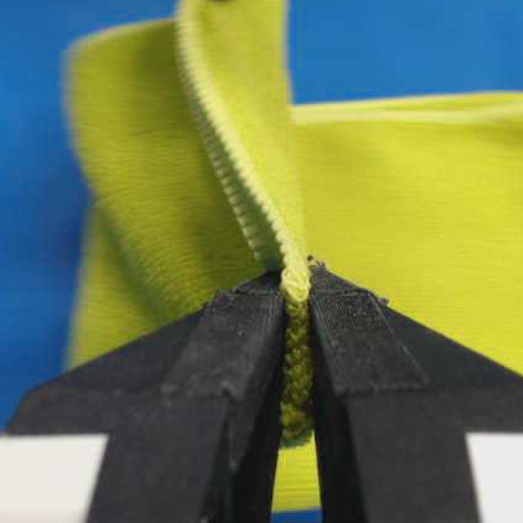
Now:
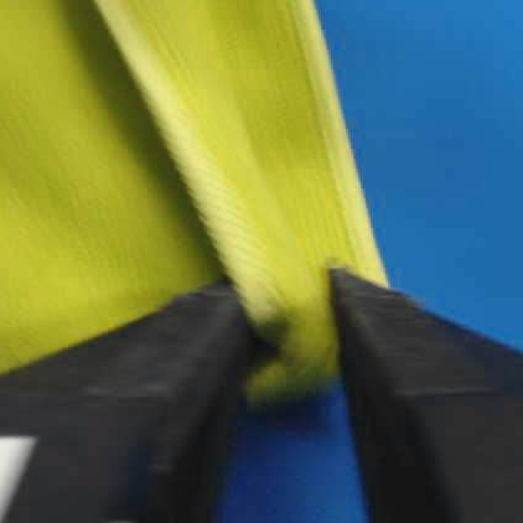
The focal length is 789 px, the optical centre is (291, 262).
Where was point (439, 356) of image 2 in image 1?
on the gripper
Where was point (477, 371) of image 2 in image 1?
on the gripper
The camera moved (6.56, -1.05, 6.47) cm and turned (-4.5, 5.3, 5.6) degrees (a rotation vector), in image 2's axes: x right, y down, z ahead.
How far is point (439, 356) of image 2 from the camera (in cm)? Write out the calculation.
In image 1: it moves with the camera, so can't triangulate
Depth by eye ~ 9.3 cm
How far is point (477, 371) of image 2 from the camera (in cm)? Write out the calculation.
In image 1: it moves with the camera, so can't triangulate
Depth by eye ~ 8.7 cm
